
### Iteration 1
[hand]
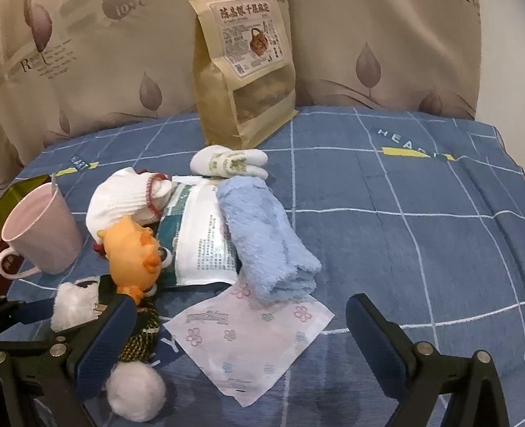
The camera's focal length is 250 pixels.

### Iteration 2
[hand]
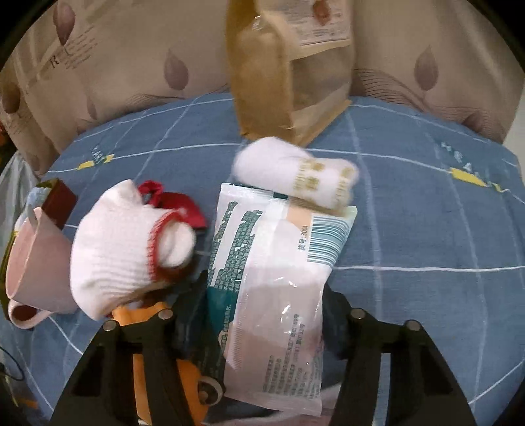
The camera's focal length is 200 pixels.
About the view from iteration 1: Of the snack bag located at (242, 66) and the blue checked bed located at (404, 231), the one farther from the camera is the snack bag.
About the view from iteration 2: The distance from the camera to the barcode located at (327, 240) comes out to 9.9 cm.
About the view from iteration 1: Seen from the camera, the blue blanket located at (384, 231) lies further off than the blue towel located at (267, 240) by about 5.9 cm.
